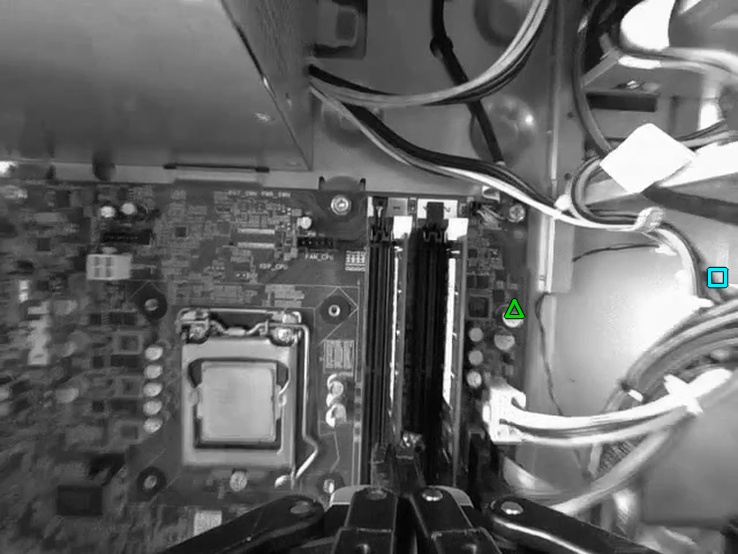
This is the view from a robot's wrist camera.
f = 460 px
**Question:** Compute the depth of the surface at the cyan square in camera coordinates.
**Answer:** 15.3 centimetres

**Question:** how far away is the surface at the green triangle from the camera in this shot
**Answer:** 18.6 centimetres

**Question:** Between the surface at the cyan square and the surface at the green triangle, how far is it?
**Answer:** 6.9 centimetres

